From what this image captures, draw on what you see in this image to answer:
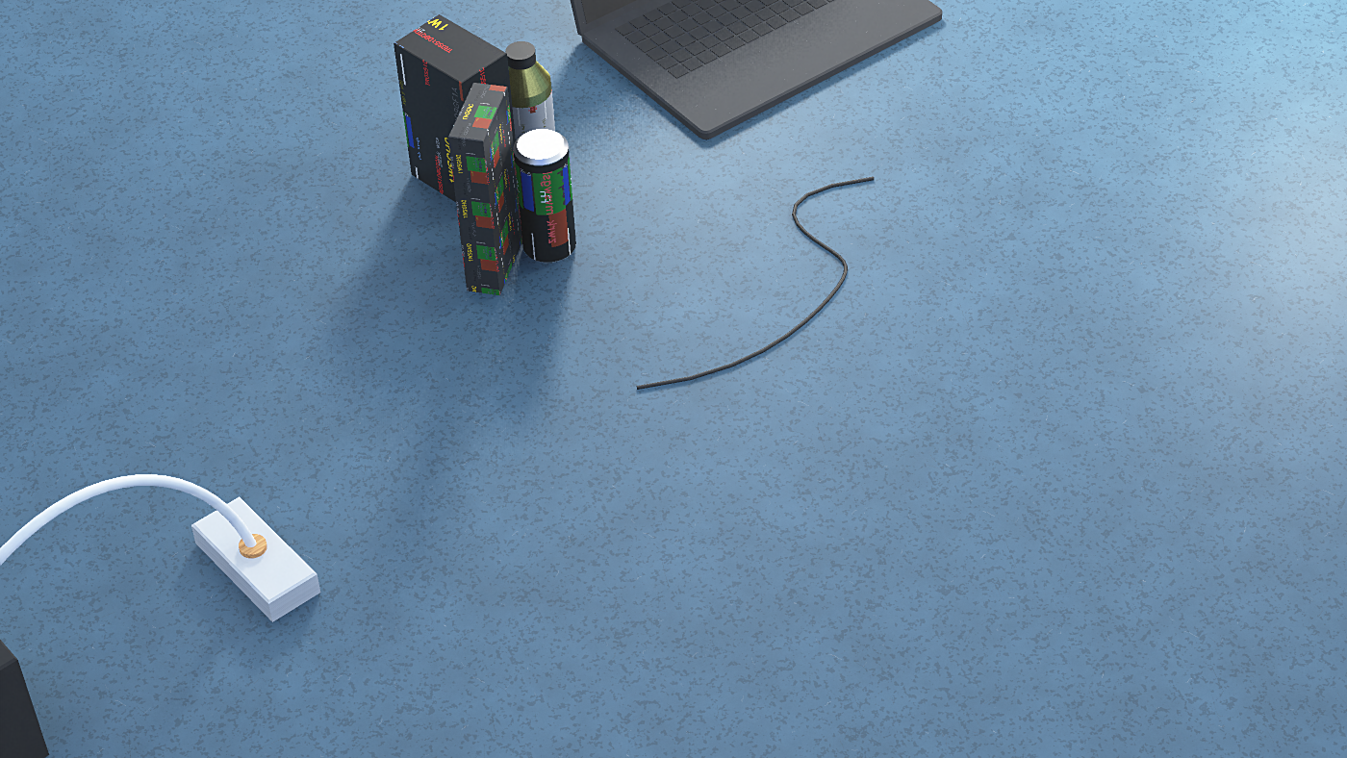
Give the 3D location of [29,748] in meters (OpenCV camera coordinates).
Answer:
(-0.531, 0.305, 2.177)

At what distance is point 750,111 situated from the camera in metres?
2.752

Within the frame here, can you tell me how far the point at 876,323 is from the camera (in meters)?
2.534

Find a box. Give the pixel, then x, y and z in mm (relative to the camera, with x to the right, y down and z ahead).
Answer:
[486,188], at (-176, -180, 2482)

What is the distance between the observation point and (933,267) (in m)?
2.587

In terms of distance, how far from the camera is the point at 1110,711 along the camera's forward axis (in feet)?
7.201

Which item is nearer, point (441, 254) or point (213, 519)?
point (213, 519)

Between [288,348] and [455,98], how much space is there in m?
0.292

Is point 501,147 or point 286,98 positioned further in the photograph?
point 286,98

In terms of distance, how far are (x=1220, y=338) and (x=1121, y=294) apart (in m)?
0.107

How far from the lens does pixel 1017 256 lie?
2595mm

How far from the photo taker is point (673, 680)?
223.4 cm

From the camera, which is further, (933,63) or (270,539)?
(933,63)

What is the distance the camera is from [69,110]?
9.213 ft

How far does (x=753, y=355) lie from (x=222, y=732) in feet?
2.058

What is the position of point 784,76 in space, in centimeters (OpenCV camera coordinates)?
(11.7, -32.0, 278.9)

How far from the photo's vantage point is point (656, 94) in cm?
277.5

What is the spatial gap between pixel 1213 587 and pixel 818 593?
34.2cm
